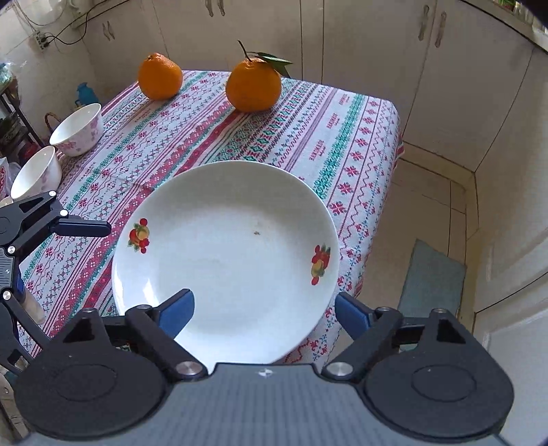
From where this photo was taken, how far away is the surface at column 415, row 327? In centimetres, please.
roughly 8.0 cm
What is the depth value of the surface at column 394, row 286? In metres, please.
roughly 0.747 m
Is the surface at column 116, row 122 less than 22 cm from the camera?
no
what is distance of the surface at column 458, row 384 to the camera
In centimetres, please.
roughly 3.9 cm
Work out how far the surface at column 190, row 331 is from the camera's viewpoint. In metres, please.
roughly 0.182 m
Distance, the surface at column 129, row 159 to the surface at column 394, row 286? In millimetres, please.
roughly 801 mm
